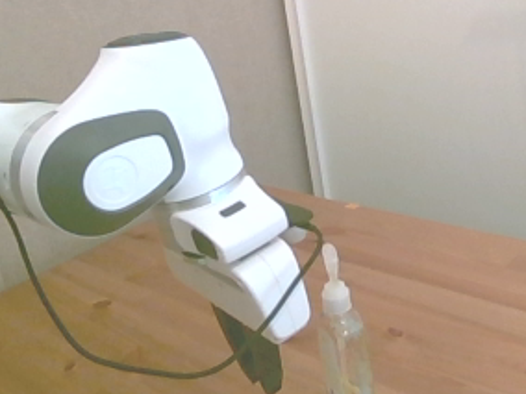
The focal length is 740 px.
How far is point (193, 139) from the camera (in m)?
0.58
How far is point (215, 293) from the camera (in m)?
0.65
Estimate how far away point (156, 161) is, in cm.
54.0
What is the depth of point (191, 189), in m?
0.59
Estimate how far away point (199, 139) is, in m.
0.58
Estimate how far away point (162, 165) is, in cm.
54.4
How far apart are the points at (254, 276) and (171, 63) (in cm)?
17.6
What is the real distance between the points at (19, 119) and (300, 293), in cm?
25.9
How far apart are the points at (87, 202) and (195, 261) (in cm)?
17.8
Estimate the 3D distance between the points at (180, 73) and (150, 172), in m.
0.08
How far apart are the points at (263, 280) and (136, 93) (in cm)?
17.4
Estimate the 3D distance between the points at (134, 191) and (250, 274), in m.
0.11
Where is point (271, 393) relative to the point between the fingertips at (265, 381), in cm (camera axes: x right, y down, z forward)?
0.8, 0.0, -2.5
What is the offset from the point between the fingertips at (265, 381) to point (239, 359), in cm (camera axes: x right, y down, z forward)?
-2.5, -2.1, 0.1
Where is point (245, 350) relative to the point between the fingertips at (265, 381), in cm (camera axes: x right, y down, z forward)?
-2.0, -2.9, 0.2
